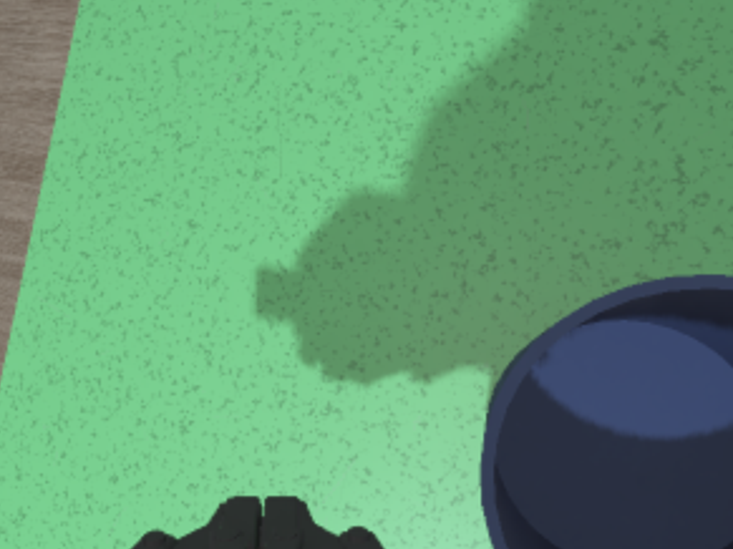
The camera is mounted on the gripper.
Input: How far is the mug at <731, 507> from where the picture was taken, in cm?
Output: The camera is 20.3 cm from the mug at <731, 507>.
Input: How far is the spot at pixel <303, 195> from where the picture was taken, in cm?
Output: The camera is 25.2 cm from the spot at pixel <303, 195>.
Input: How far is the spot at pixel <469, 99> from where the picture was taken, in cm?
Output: The camera is 24.5 cm from the spot at pixel <469, 99>.
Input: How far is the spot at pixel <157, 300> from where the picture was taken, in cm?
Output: The camera is 25.9 cm from the spot at pixel <157, 300>.
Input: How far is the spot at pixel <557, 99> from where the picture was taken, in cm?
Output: The camera is 23.8 cm from the spot at pixel <557, 99>.
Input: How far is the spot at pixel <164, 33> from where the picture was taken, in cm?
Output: The camera is 27.8 cm from the spot at pixel <164, 33>.
